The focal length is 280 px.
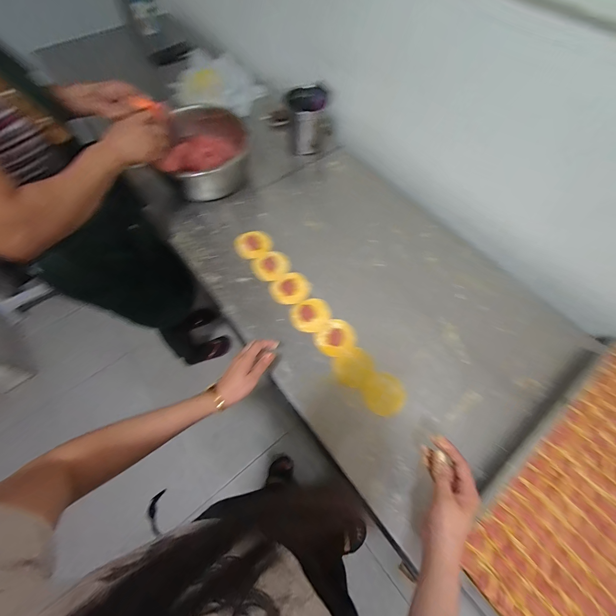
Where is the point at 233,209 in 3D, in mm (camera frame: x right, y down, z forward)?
(-199, -264, 754)

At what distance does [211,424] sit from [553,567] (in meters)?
1.111

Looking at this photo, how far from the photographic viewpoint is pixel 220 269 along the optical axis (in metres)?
0.674

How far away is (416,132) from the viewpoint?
2.928 feet

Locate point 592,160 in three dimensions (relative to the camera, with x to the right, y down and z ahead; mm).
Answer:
(617, -320, 611)

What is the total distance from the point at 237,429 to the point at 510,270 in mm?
1158

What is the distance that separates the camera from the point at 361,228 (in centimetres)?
72.8

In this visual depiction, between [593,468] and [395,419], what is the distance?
0.336 m

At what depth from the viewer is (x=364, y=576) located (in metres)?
0.995

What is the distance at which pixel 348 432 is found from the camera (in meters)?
0.545

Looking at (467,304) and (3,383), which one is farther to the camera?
(3,383)

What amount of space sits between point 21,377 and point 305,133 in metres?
1.583

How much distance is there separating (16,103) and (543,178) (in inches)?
39.86

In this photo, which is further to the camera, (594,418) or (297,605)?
(594,418)

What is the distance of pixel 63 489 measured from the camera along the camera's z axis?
0.309 metres

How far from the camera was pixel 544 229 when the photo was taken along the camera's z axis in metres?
0.673

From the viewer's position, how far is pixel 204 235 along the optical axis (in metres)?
0.716

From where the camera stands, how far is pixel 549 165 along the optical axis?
25.81 inches

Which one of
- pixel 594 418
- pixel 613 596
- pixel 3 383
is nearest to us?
pixel 613 596

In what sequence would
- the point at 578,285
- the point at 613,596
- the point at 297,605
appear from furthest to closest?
the point at 578,285 > the point at 613,596 > the point at 297,605

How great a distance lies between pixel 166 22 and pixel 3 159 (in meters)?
1.172

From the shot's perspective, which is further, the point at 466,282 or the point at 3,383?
the point at 3,383

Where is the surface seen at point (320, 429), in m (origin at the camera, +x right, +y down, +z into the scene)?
(0.024, 0.237, 0.548)
